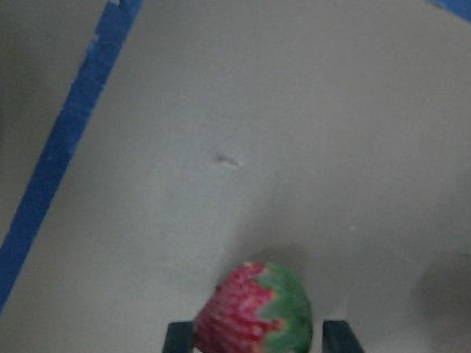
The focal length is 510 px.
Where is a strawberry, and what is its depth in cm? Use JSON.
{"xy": [254, 326], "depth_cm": 14.1}
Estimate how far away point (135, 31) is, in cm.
15.3
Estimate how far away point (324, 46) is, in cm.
14.6
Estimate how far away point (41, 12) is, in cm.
15.6
